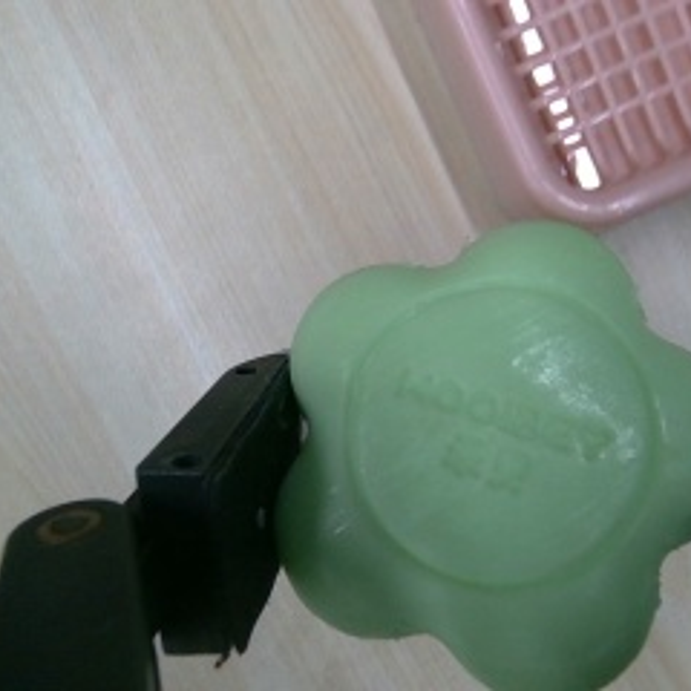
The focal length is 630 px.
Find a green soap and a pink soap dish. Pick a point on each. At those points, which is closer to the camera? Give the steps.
Green soap: pixel (522, 453), depth ~ 6.3 cm
Pink soap dish: pixel (626, 96), depth ~ 16.5 cm
Depths: 6.3 < 16.5
Closer to the camera: green soap
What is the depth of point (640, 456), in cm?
6.3
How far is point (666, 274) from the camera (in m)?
0.184
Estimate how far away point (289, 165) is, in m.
0.181
